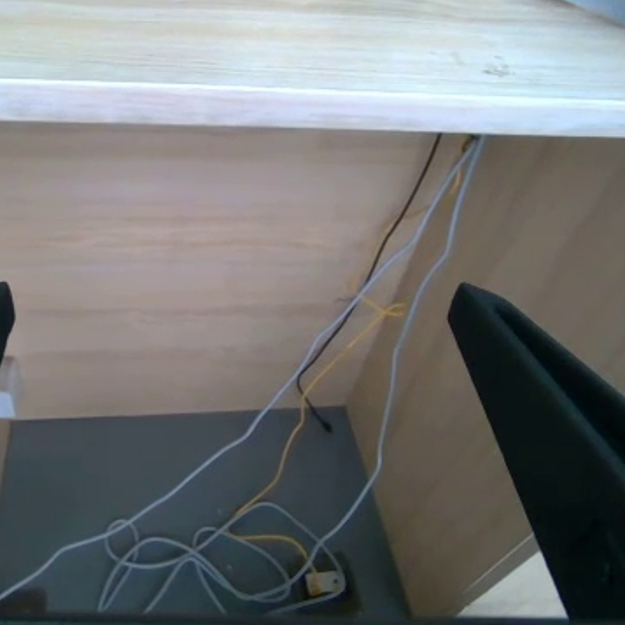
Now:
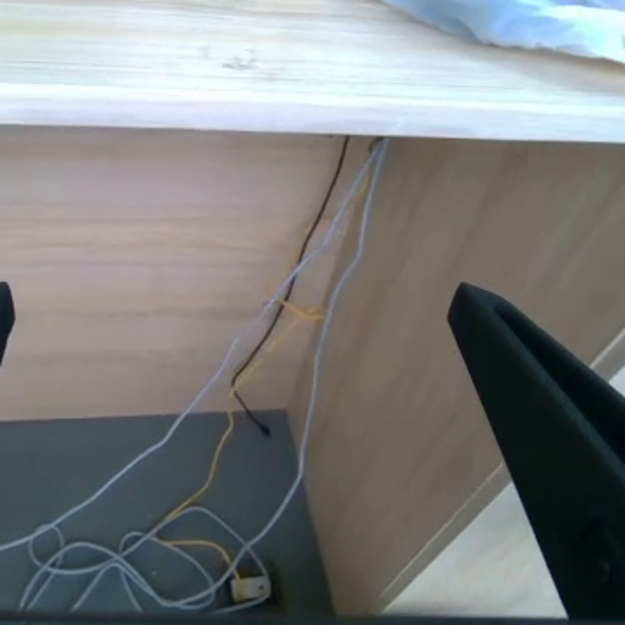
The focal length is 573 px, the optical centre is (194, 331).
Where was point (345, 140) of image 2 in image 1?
[436, 139]
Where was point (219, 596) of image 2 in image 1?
[294, 590]
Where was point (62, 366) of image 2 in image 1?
[133, 364]
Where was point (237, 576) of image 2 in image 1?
[313, 571]
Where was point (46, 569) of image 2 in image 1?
[123, 564]
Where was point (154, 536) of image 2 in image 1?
[227, 531]
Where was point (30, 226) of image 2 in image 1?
[121, 226]
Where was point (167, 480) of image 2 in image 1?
[235, 476]
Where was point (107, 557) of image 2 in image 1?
[183, 552]
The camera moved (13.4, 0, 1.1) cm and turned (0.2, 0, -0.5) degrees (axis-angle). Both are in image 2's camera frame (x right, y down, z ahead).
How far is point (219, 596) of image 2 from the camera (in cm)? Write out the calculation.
In image 1: (294, 590)
Lens distortion: small
Corrected for the turn = (294, 590) rotated by (-0.2, 0, 0.5) degrees = (292, 593)
Shift in x = 292 - 219 = 73 px
Pixels from centre = 292 - 194 = 98 px
Depth = (focal length * move right - pixels from centre * move ahead) / shift = (573 * 13.4 - 98 * 1.1) / 73 = (7678.2 - 107.8) / 73 = 7570.4 / 73 = 103.7 cm
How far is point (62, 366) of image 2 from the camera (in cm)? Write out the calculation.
In image 1: (133, 364)
Lens distortion: small
Corrected for the turn = (133, 364) rotated by (-0.2, 0, 0.5) degrees = (133, 365)
Shift in x = 133 - 62 = 71 px
Pixels from centre = 133 - 194 = -61 px
Depth = (focal length * move right - pixels from centre * move ahead) / shift = (573 * 13.4 - (-61) * 1.1) / 71 = (7678.2 - (-67.1)) / 71 = 7745.3 / 71 = 109.1 cm
